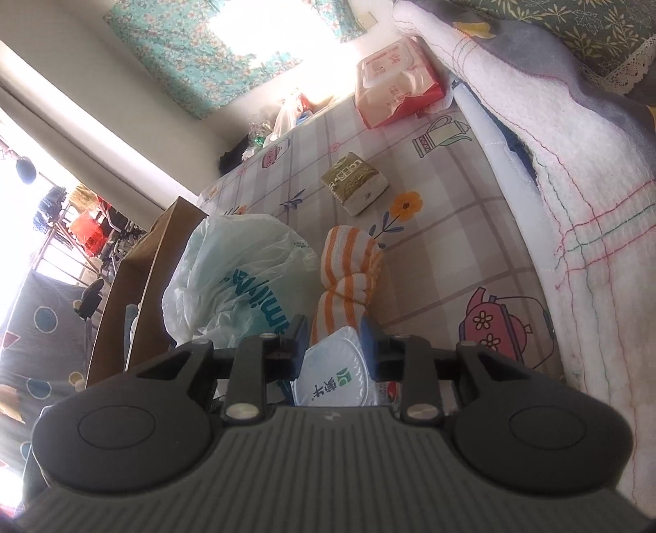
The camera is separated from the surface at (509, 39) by 7.4 inches.
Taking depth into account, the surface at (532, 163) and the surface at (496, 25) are 6.3 inches apart.
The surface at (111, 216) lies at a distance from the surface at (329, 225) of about 77.5 inches.
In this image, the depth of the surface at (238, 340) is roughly 9.2 inches.
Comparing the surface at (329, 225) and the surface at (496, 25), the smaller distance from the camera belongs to the surface at (496, 25).
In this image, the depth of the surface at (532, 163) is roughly 7.9 inches.
